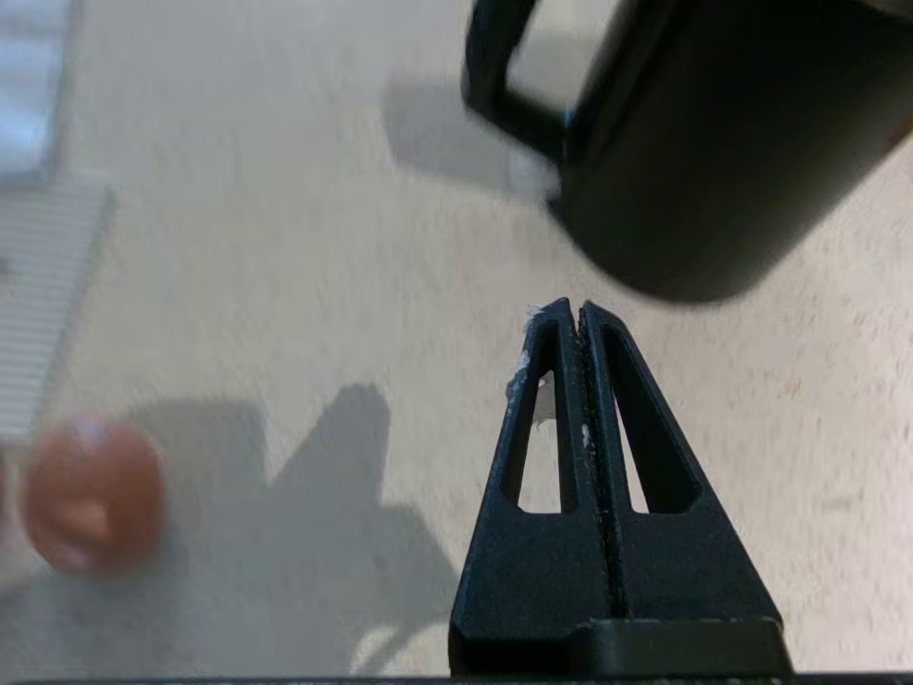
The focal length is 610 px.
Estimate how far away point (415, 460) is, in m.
0.27
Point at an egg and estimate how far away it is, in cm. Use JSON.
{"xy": [92, 483], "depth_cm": 21.9}
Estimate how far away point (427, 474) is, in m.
0.27
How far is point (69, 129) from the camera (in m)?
0.30
